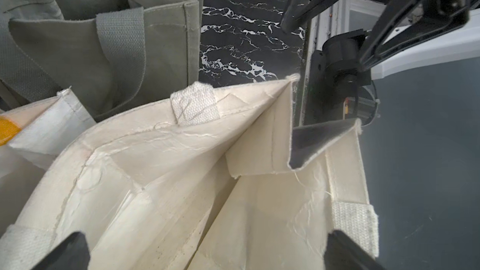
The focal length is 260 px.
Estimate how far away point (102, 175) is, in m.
0.24
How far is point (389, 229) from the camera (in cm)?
44.0
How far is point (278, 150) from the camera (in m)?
0.22
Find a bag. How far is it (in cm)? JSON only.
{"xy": [139, 186], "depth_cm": 31.7}
